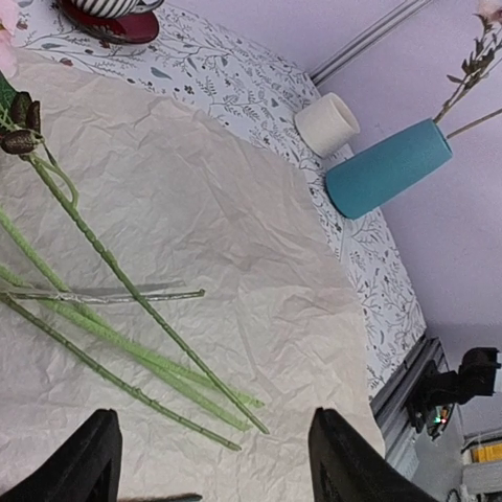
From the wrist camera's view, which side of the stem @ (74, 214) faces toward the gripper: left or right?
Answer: right
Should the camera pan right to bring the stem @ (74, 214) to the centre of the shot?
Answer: no
